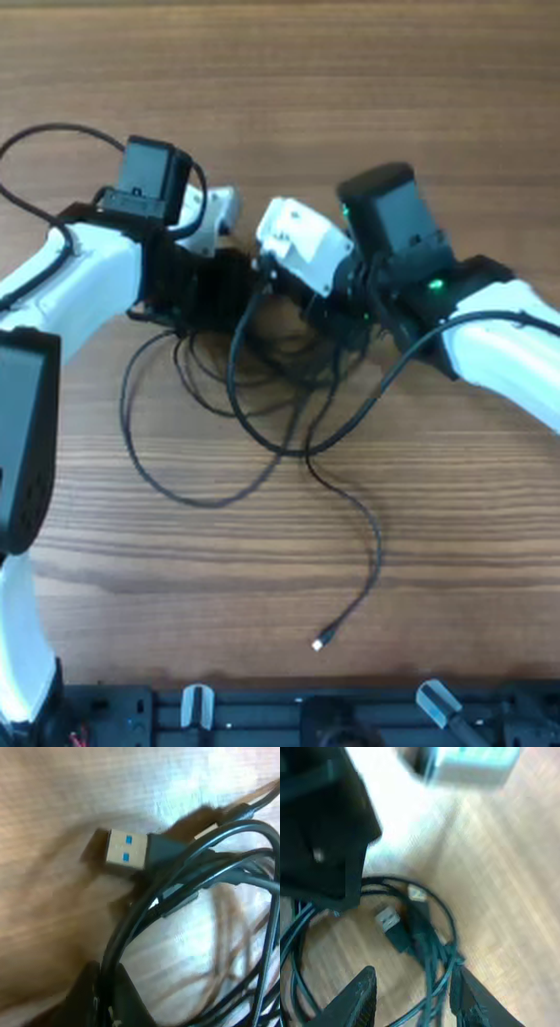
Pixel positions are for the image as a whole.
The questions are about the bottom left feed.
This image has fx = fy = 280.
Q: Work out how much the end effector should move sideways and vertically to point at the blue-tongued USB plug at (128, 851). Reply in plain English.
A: About 0.3 inches right and 1.6 inches up.
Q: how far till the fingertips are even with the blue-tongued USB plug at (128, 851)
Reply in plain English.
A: 0.5 inches.
